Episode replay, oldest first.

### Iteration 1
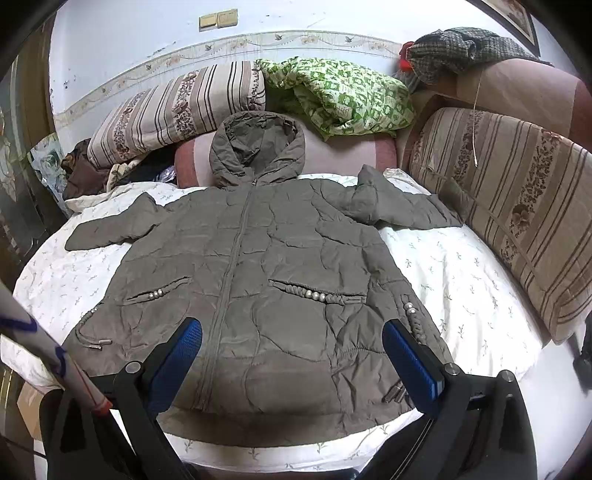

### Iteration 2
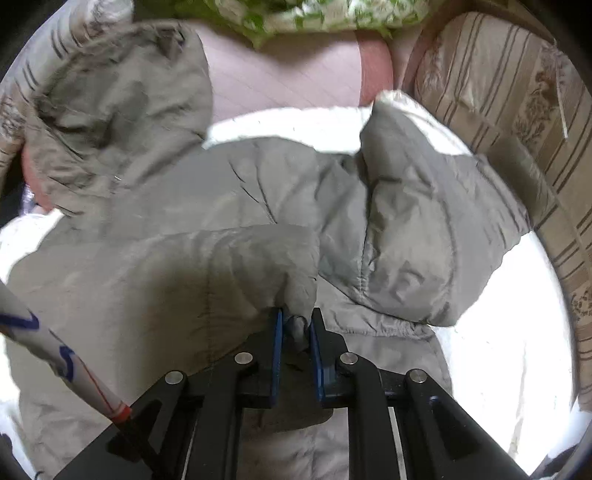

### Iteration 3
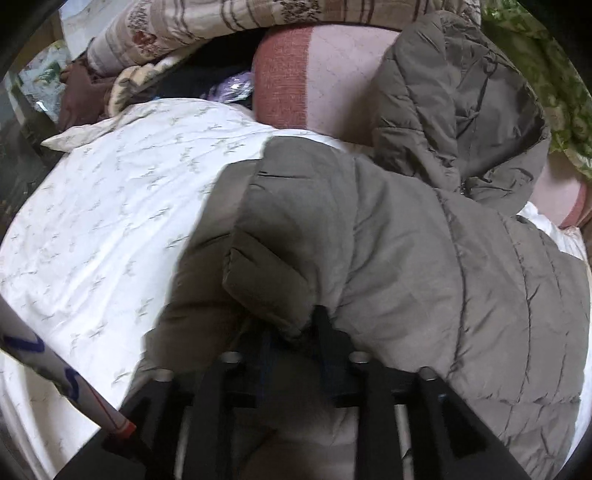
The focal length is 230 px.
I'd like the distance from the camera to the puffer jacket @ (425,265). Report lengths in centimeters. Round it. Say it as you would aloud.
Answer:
twelve centimetres
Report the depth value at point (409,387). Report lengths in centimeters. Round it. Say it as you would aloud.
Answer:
six centimetres
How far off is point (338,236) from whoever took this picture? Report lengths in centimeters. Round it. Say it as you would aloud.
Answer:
twelve centimetres
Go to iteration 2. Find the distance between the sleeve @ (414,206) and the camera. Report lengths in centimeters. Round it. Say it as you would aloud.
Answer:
fourteen centimetres
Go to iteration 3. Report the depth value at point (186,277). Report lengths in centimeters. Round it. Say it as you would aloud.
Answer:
thirteen centimetres
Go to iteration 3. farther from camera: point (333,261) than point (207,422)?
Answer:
yes
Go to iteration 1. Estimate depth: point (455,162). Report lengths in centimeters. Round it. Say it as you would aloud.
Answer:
fifty-one centimetres
